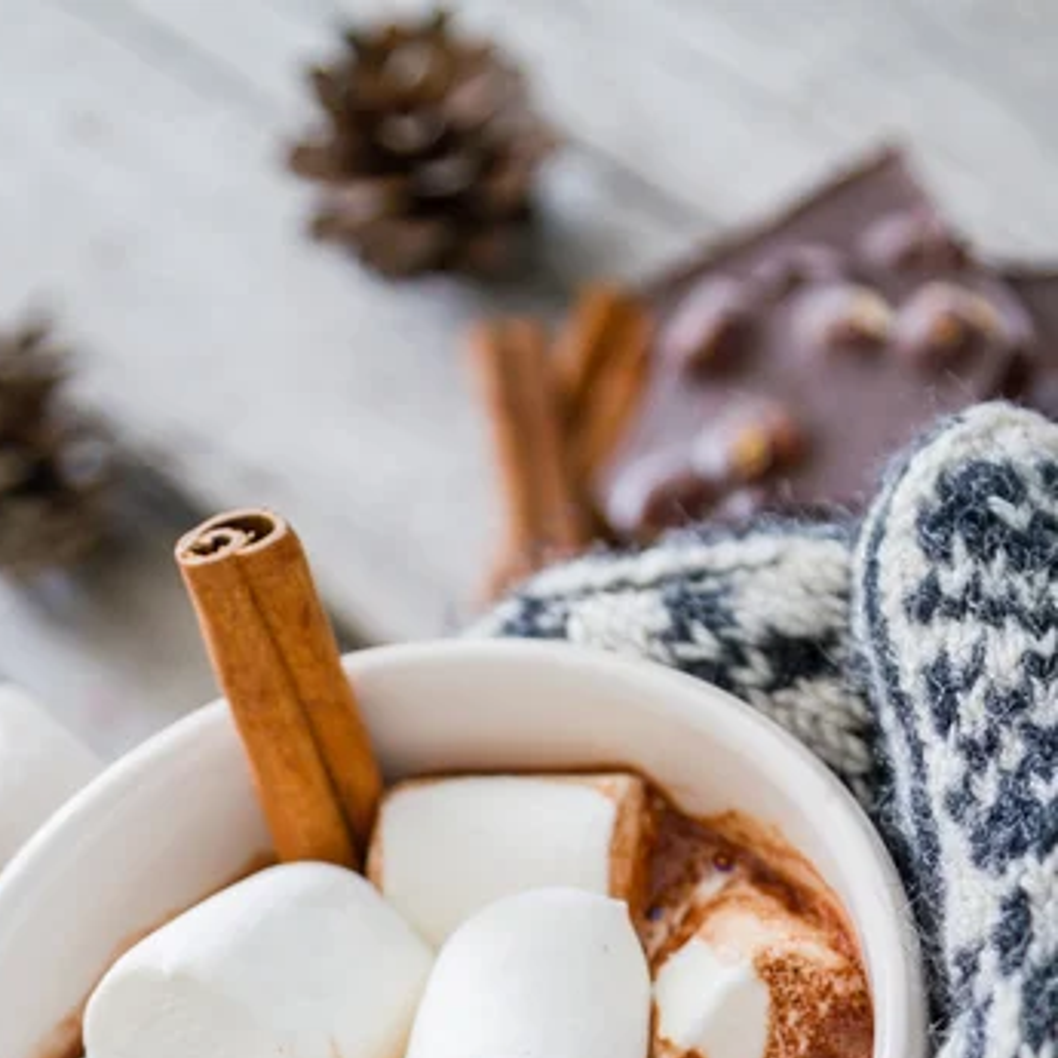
Say the depth of the cinnamon stick located at [283, 685]. (Unit: inches) ~11.5 inches.
Say the depth of the pine cone located at [13, 452]. (Unit: inches) ~17.1 inches.
Say the depth of the chocolate chunk located at [826, 351]. (Unit: inches) ~15.8 inches.
Say the depth of the point at [976, 786]. (Unit: inches) ~10.8 inches.
Say the depth of the point at [228, 93]. (Unit: inches) ~18.8 inches.
Say the depth of the large white marshmallow located at [256, 1004]. (Unit: inches) ~11.1 inches.
